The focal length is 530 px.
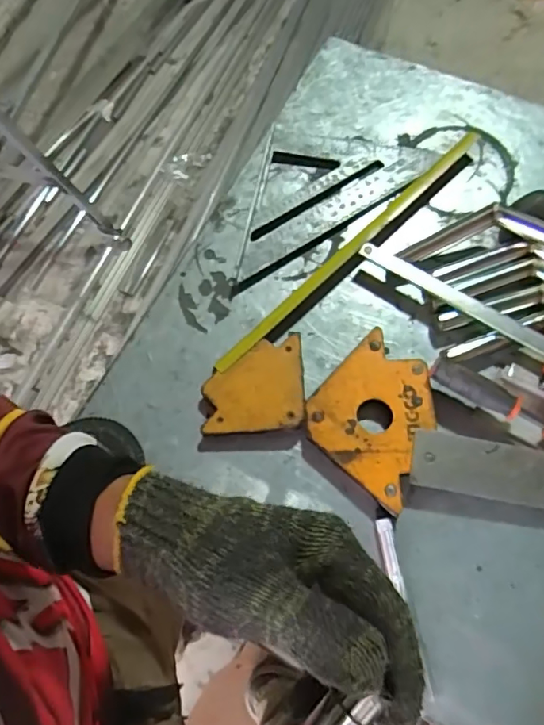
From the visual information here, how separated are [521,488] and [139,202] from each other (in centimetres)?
138.4

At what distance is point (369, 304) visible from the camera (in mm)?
480

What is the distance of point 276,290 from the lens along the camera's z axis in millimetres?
492

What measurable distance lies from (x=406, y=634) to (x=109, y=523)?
150 mm

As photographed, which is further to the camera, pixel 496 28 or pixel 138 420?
pixel 496 28

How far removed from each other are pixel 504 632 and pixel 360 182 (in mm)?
402

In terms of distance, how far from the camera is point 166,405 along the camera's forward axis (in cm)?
46.3

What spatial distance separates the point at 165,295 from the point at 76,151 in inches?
51.59

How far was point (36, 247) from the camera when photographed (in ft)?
4.922

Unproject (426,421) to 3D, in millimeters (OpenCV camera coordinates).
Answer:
(123, 47, 427)

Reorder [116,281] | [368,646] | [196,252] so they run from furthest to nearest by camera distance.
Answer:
1. [116,281]
2. [196,252]
3. [368,646]

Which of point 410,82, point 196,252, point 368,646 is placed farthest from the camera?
point 410,82

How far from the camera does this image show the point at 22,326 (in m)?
1.421

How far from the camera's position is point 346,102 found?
560 millimetres

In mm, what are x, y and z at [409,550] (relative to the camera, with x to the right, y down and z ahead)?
(104, 142, 405)

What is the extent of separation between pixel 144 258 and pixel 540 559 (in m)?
1.269

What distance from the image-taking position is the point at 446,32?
68.05 inches

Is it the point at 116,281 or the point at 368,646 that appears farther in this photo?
the point at 116,281

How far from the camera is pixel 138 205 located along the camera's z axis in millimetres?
1538

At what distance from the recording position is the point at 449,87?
553 millimetres

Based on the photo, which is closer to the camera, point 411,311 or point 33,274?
point 411,311

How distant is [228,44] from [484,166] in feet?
4.772

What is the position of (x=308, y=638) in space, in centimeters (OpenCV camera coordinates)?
(1.5, 11.2, 21.8)
